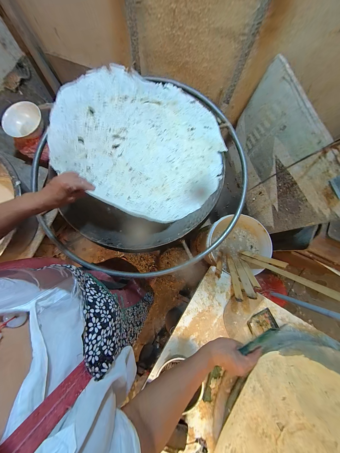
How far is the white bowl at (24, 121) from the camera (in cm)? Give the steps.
Edge pixels: (1, 119), (41, 119)
True size: about 19.5 cm
Apparent size = 41 - 1 = 40 px
Focal length: about 140 px
Depth = focal length * true size / apparent size = 140 * 19.5 / 40 = 68.2 cm
